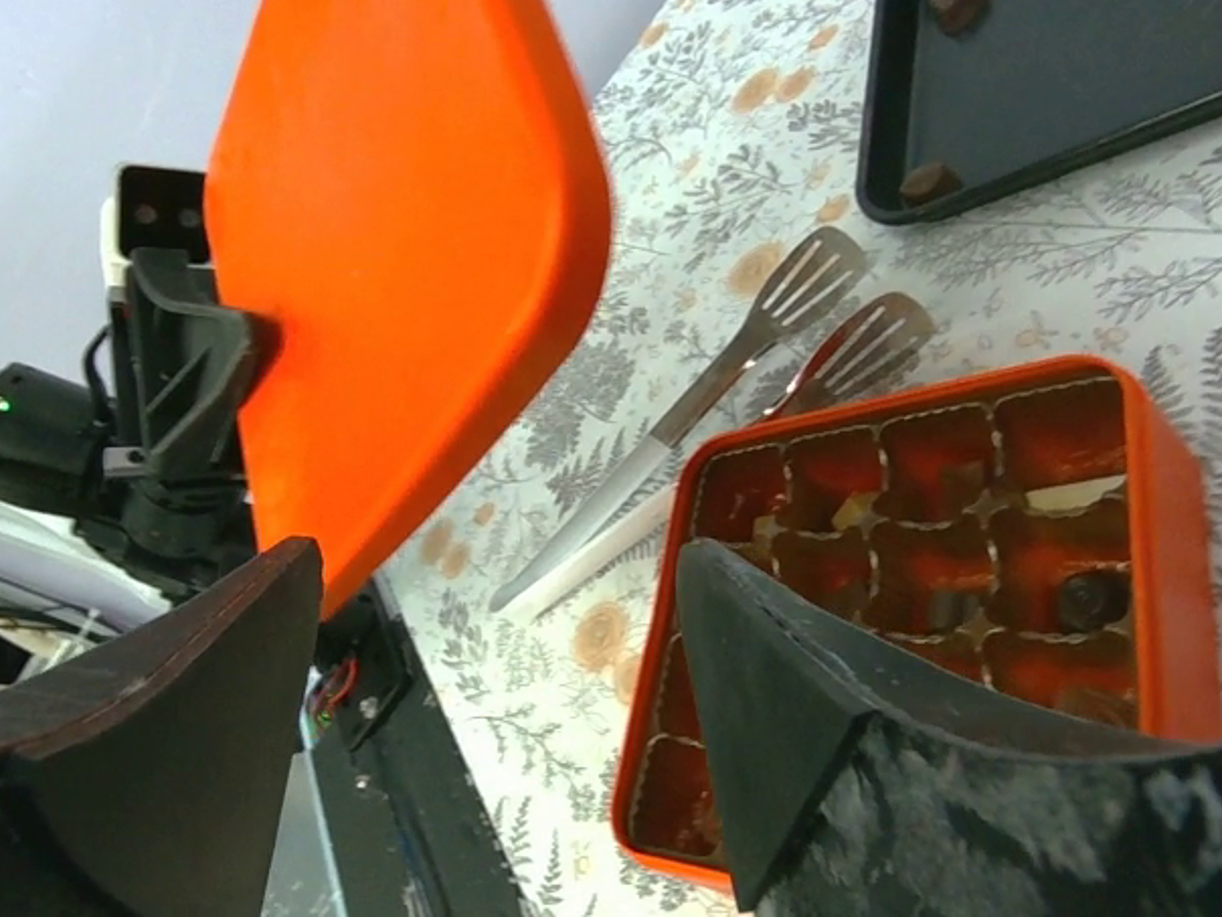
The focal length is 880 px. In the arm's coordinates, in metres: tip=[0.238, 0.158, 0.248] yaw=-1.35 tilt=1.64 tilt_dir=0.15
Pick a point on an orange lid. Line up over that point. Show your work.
Orange lid: pixel (409, 187)
Going straight down, the gripper lands at: (1085, 885)
Error right in the picture ≈ 0.005 m (measured in the arm's xy plane; from this camera angle, the point appears left of the landing spot)
Error up in the picture ≈ 0.077 m
Picture right, in the arm's axes = (cos(yaw), sin(yaw)) = (cos(-1.35), sin(-1.35)) = (0.219, -0.976)
Picture up, in the arm's axes = (-sin(yaw), cos(yaw)) = (0.976, 0.219)
Move = error right * picture right + error up * picture up = 0.005 * (0.219, -0.976) + 0.077 * (0.976, 0.219) = (0.076, 0.012) m
New position = tip + move = (0.238, 0.158) + (0.076, 0.012) = (0.314, 0.170) m
Distance to move = sqrt(0.076^2 + 0.012^2) = 0.077 m
Lined up to begin with (within 0.02 m)? 0.077 >= 0.02, so no
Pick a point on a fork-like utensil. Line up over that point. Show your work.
Fork-like utensil: pixel (820, 270)
Going straight down, the gripper lands at: (1085, 885)
Error right in the picture ≈ 0.010 m (measured in the arm's xy plane; from this camera angle, the point appears left of the landing spot)
Error up in the picture ≈ 0.293 m
Picture right, in the arm's axes = (cos(yaw), sin(yaw)) = (cos(-1.35), sin(-1.35)) = (0.219, -0.976)
Picture up, in the arm's axes = (-sin(yaw), cos(yaw)) = (0.976, 0.219)
Move = error right * picture right + error up * picture up = 0.010 * (0.219, -0.976) + 0.293 * (0.976, 0.219) = (0.288, 0.054) m
New position = tip + move = (0.238, 0.158) + (0.288, 0.054) = (0.526, 0.212) m
Distance to move = sqrt(0.288^2 + 0.054^2) = 0.293 m
Lined up to begin with (within 0.02 m)? 0.293 >= 0.02, so no
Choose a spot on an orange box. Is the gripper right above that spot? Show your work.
Orange box: pixel (879, 501)
Going straight down, the gripper lands at: (1085, 885)
Error right in the picture ≈ 0.000 m
Error up in the picture ≈ 0.128 m
Picture right, in the arm's axes = (cos(yaw), sin(yaw)) = (cos(-1.35), sin(-1.35)) = (0.219, -0.976)
Picture up, in the arm's axes = (-sin(yaw), cos(yaw)) = (0.976, 0.219)
Move = error right * picture right + error up * picture up = 0.000 * (0.219, -0.976) + 0.128 * (0.976, 0.219) = (0.125, 0.028) m
New position = tip + move = (0.238, 0.158) + (0.125, 0.028) = (0.363, 0.186) m
Distance to move = sqrt(0.125^2 + 0.028^2) = 0.128 m
Lined up (within 0.02 m)? 0.128 >= 0.02, so no
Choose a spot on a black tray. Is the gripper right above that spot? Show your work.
Black tray: pixel (1136, 37)
Going straight down, the gripper lands at: (1085, 885)
Error right in the picture ≈ 0.175 m
Error up in the picture ≈ 0.323 m
Picture right, in the arm's axes = (cos(yaw), sin(yaw)) = (cos(-1.35), sin(-1.35)) = (0.219, -0.976)
Picture up, in the arm's axes = (-sin(yaw), cos(yaw)) = (0.976, 0.219)
Move = error right * picture right + error up * picture up = 0.175 * (0.219, -0.976) + 0.323 * (0.976, 0.219) = (0.354, -0.100) m
New position = tip + move = (0.238, 0.158) + (0.354, -0.100) = (0.592, 0.058) m
Distance to move = sqrt(0.354^2 + (-0.100)^2) = 0.368 m
Lined up (within 0.02 m)? 0.368 >= 0.02, so no
